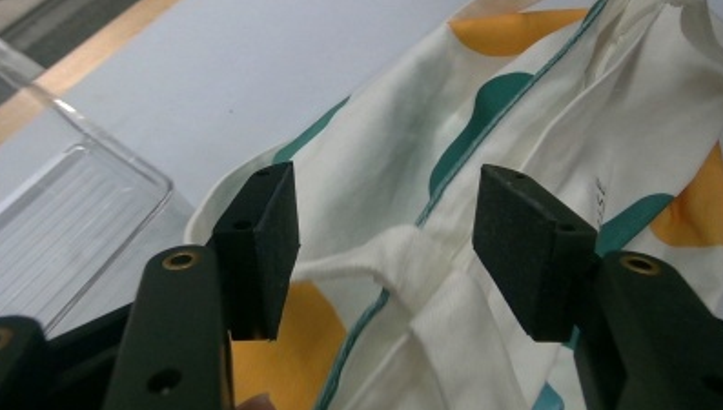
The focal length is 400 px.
(1) Does the surface at x=714, y=115 appear closer to the camera than the surface at x=121, y=283 in this picture? Write 1 for yes and 0 for no.
Solution: 1
(2) Depth of the tray from the viewer?
Solution: 0.264 metres or so.
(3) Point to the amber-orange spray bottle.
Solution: I'd need a view that shows the amber-orange spray bottle, and this one doesn't.
